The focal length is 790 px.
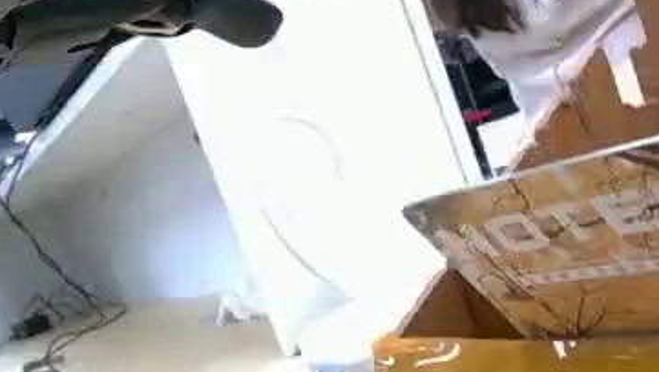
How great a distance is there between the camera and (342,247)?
516 millimetres

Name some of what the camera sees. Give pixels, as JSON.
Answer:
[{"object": "card", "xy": [616, 241]}]

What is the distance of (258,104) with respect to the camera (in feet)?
1.660

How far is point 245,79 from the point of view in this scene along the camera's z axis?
19.91 inches

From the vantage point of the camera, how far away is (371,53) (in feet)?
1.825
